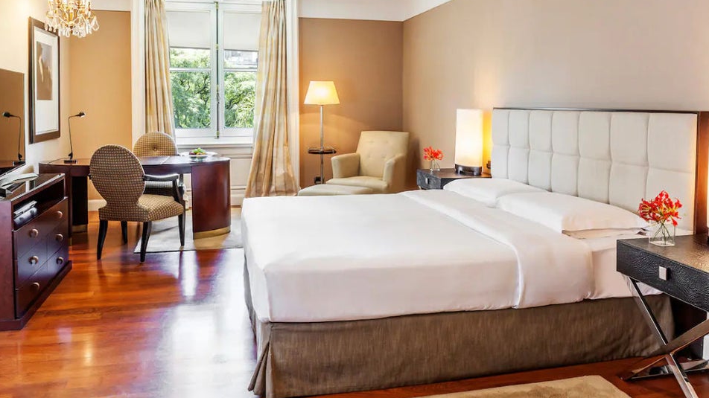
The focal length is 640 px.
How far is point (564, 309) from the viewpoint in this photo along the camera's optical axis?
2856 millimetres

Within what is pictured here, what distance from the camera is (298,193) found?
6494 mm

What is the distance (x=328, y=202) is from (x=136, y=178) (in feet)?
5.32

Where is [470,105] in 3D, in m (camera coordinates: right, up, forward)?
(1.01, 0.82, 5.57)

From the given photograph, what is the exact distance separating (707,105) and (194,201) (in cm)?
411

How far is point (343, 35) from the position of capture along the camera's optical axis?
7464 millimetres

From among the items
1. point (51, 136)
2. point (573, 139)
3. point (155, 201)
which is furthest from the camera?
point (51, 136)

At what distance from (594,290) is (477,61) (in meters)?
2.97

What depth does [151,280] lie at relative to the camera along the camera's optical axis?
173 inches

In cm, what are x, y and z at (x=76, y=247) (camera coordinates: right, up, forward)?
(-235, -41, 542)

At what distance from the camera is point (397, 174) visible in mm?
6365

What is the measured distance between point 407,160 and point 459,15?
1.78m

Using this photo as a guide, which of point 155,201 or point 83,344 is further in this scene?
point 155,201

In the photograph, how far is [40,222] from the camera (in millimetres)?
3921

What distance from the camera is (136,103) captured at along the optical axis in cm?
696

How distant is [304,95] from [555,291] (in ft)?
17.1

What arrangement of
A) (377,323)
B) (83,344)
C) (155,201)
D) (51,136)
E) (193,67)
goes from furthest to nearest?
(193,67)
(51,136)
(155,201)
(83,344)
(377,323)

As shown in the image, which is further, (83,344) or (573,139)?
(573,139)

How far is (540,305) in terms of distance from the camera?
9.18 feet

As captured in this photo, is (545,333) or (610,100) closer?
(545,333)

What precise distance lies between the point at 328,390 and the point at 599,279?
132 cm

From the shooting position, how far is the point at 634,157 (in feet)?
10.8

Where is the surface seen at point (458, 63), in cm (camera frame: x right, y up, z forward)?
(95, 124, 582)
